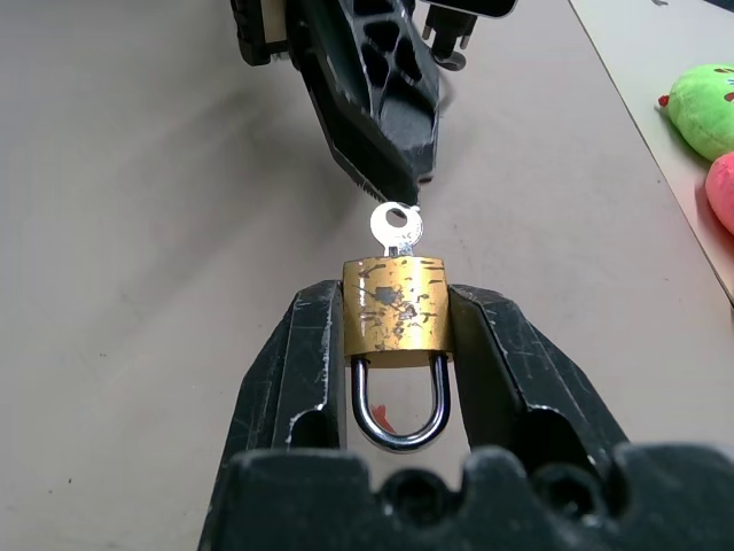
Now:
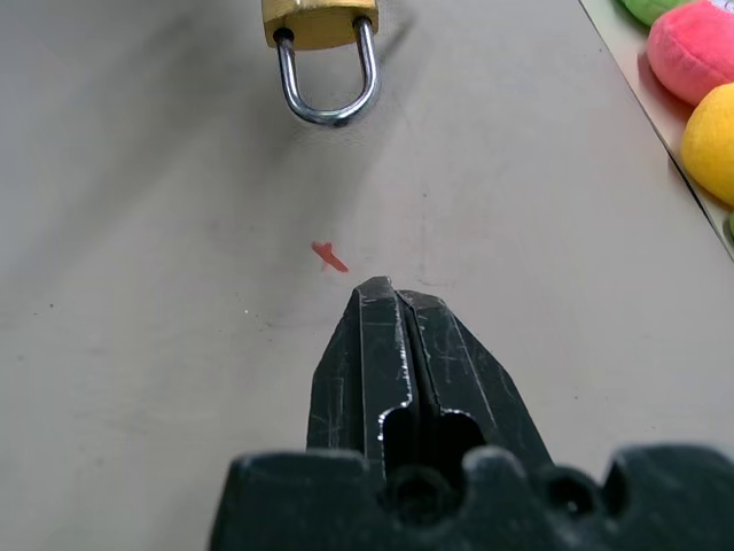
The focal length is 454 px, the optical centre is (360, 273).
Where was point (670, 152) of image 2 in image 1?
[729, 297]
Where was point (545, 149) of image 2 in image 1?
[597, 285]
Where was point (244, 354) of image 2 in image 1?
hidden
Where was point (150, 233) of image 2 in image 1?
[184, 369]
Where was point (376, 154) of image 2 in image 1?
hidden
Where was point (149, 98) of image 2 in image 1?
[201, 210]
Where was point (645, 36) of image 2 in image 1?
[704, 169]
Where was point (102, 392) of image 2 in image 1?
out of view
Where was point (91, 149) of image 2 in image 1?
[135, 267]
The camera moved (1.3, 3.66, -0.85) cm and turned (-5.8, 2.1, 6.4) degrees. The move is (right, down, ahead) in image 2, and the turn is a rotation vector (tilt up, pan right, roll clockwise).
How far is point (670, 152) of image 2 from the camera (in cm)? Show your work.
In image 1: (729, 297)
Lens distortion: small
Corrected for the turn = (729, 297) rotated by (5.8, -2.1, -6.4) degrees = (701, 212)
Disparity in y = 212 - 152 = 60 px
Pixels from centre = 212 - 273 = -61 px
Depth = (focal length * move down - pixels from centre * move ahead) / disparity = (454 * 3.66 - (-61) * (-0.85)) / 60 = (1661.64 - 51.85) / 60 = 1609.79 / 60 = 26.8 cm
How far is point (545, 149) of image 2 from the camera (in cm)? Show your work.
In image 1: (597, 285)
Lens distortion: small
Corrected for the turn = (597, 285) rotated by (5.8, -2.1, -6.4) degrees = (575, 214)
Disparity in y = 214 - 149 = 65 px
Pixels from centre = 214 - 273 = -59 px
Depth = (focal length * move down - pixels from centre * move ahead) / disparity = (454 * 3.66 - (-59) * (-0.85)) / 65 = (1661.64 - 50.15) / 65 = 1611.49 / 65 = 24.8 cm
